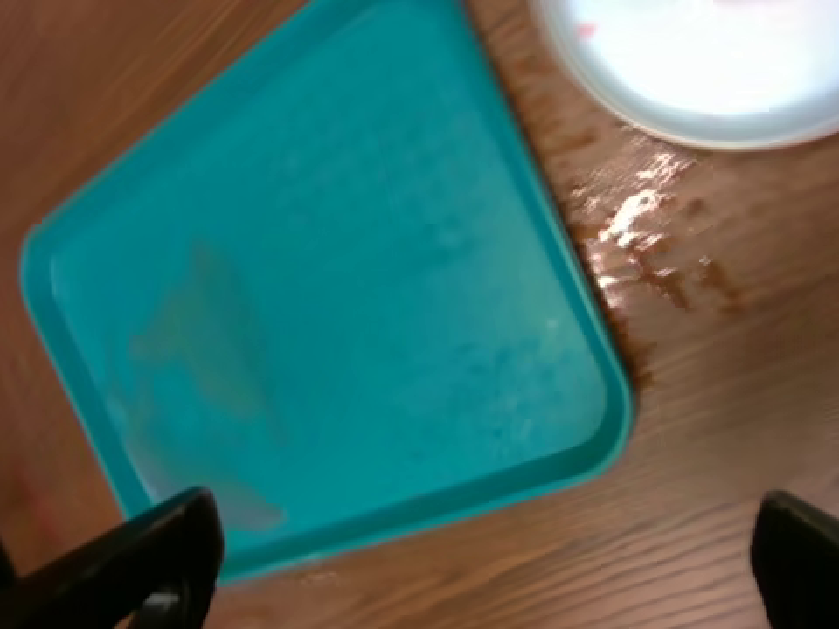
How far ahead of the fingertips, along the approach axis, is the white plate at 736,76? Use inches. 8.2
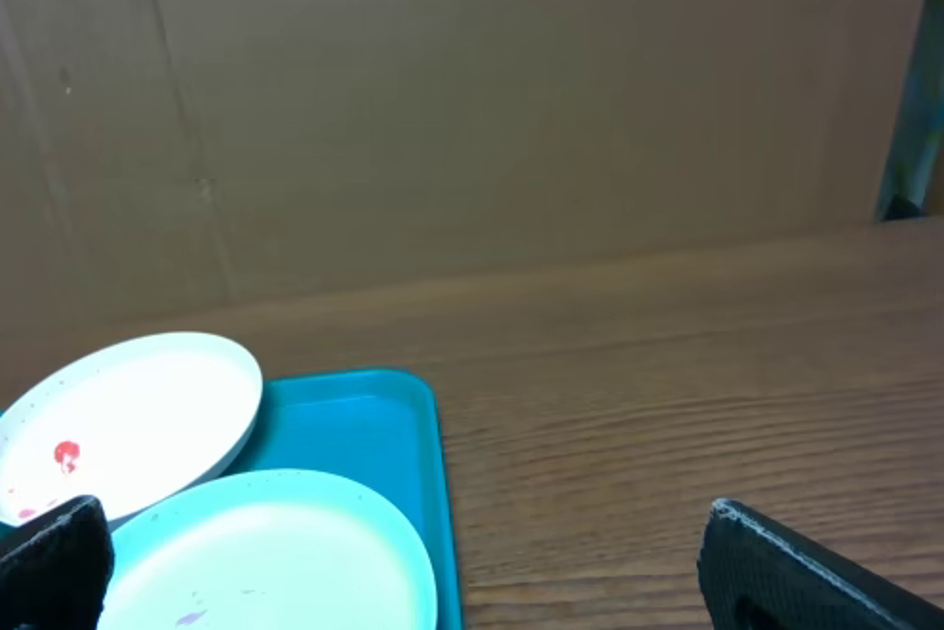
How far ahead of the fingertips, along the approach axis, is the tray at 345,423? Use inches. 11.0
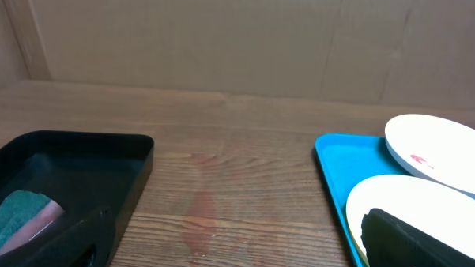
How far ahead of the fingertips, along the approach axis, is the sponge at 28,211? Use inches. 4.8
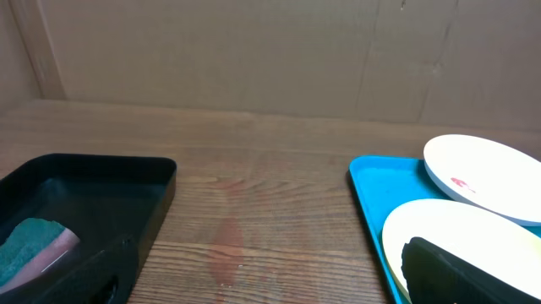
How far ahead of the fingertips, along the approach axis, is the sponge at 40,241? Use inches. 4.8
